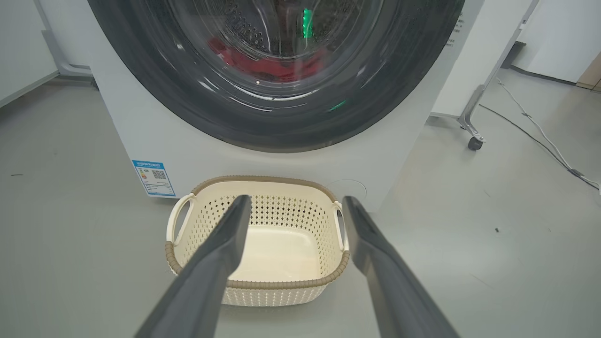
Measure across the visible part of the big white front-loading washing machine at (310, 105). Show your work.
Real size ≈ 52.3 cm
Edge pixels: (106, 105), (432, 105)
Size in the image = 432 - 106 = 326 px
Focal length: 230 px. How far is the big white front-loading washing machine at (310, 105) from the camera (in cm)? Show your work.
Depth = focal length · real size / size in the image = 230 · 52.3 / 326 = 36.9 cm
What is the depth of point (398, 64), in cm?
29.9
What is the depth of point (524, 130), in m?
1.115
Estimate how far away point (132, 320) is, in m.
0.341
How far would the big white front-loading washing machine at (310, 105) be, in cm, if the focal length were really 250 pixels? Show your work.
Depth = focal length · real size / size in the image = 250 · 52.3 / 326 = 40.1 cm
